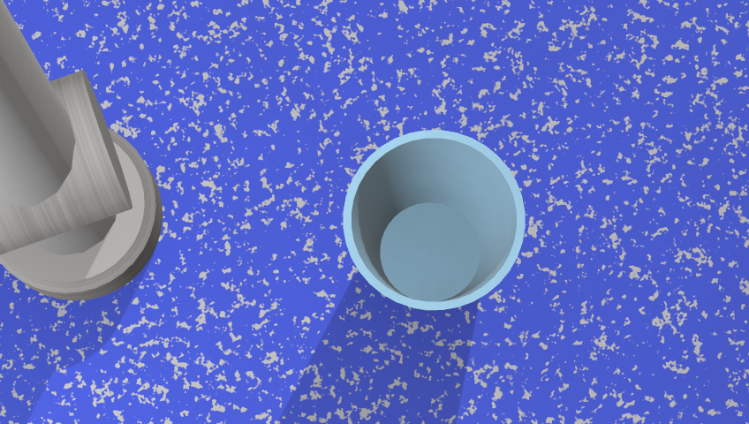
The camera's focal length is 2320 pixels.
The cup located at (434, 220) sits 0.929 m from the camera.
The segment joining the spot at pixel (37, 274) and the cup located at (434, 220) has a length of 0.159 m.
Relative to the camera, the spot at pixel (548, 158) sits at a depth of 0.937 m.
The spot at pixel (548, 158) and the spot at pixel (410, 144) sit about 0.107 m from each other.
Relative to the camera, the spot at pixel (601, 415) sits at a depth of 0.921 m.
